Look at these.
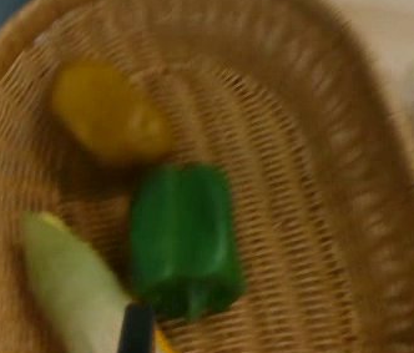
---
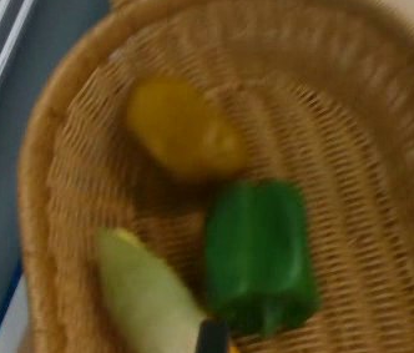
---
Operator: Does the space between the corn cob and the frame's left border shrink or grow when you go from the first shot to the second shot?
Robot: grow
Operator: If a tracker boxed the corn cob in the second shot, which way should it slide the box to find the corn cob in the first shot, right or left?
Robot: left
